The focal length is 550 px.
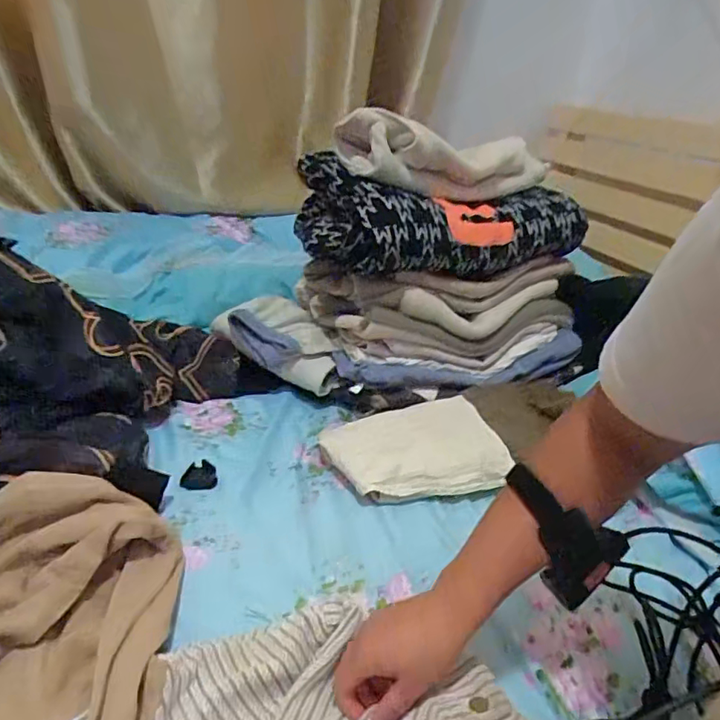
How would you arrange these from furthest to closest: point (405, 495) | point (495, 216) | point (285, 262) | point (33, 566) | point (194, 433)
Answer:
1. point (285, 262)
2. point (495, 216)
3. point (194, 433)
4. point (405, 495)
5. point (33, 566)

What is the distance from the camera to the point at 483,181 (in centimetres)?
79.6

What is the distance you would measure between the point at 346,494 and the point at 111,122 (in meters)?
0.763

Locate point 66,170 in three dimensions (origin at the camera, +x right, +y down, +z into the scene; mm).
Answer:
(-542, -349, 1009)

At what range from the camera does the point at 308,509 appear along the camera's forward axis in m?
0.619

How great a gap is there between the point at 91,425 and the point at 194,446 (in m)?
0.119

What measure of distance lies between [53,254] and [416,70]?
0.860 meters

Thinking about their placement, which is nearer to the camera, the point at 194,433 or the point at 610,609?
the point at 610,609

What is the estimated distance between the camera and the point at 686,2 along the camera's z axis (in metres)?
1.441

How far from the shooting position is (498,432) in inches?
27.33

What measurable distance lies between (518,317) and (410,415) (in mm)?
260

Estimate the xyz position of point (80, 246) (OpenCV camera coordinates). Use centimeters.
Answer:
(-42.4, -17.2, 83.0)

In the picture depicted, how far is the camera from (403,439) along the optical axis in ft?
2.192

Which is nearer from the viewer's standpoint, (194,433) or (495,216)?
(194,433)

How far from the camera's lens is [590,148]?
116.5cm

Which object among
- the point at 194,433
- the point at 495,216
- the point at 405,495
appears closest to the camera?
the point at 405,495

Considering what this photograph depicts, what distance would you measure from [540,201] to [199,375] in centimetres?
56.9

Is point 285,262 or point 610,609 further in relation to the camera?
point 285,262

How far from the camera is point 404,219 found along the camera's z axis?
67.8 centimetres

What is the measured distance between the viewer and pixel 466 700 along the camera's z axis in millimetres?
400

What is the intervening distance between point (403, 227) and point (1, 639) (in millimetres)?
565

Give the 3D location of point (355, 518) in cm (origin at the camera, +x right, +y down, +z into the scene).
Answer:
(-0.5, 17.7, 61.1)

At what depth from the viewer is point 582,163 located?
47.05 inches
